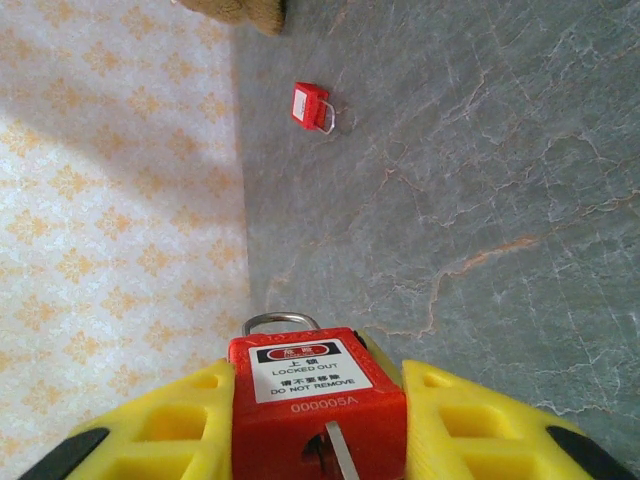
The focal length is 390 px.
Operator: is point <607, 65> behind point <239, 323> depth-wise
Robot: no
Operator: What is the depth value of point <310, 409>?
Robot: Depth: 76 millimetres.
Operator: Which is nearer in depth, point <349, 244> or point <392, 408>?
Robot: Point <392, 408>, by the look of it.
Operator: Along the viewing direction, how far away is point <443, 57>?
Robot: 246 millimetres or so.
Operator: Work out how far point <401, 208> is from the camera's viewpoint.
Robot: Looks like 296 millimetres.
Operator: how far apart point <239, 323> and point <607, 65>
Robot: They're about 730 millimetres apart.
